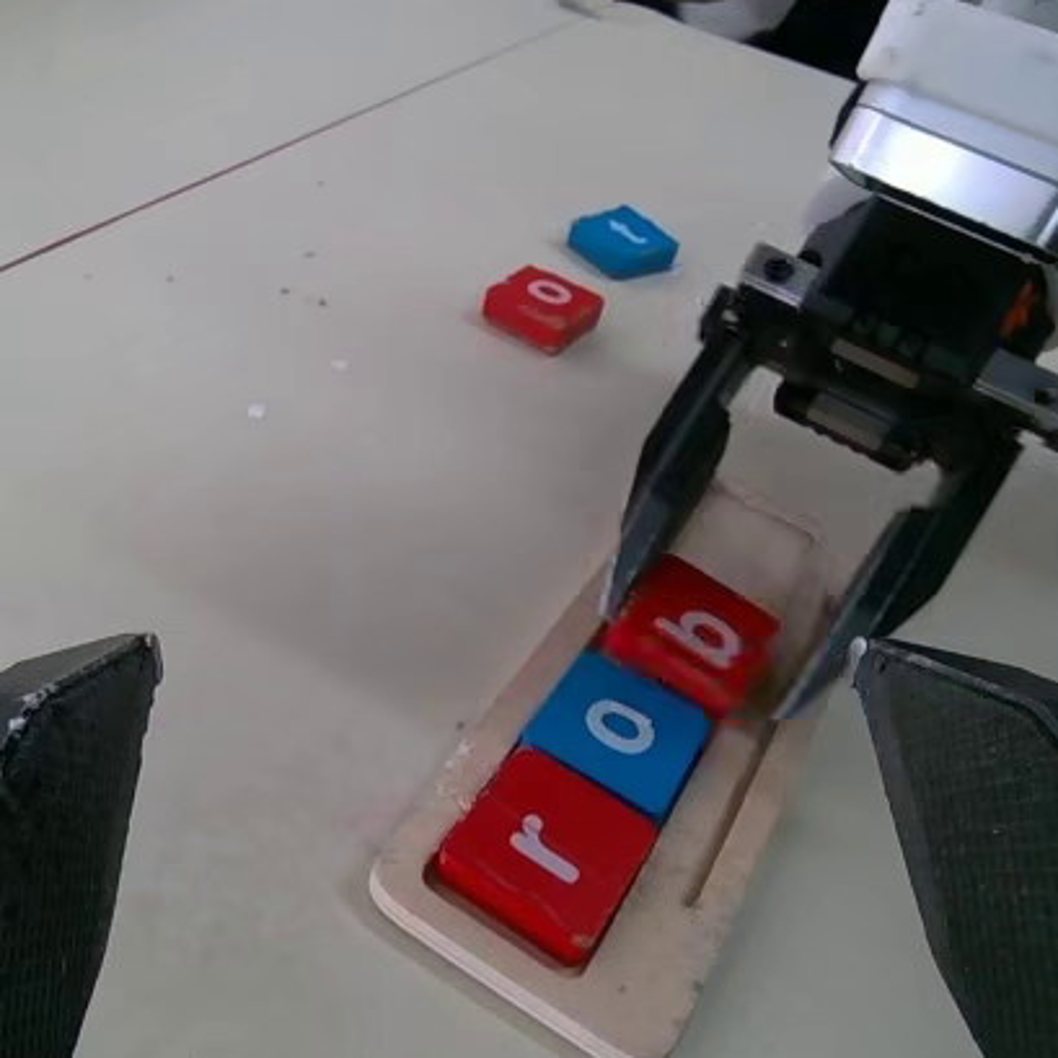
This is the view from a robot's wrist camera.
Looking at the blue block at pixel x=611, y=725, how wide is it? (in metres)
0.031 metres
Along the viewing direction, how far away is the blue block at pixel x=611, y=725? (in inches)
8.1 inches
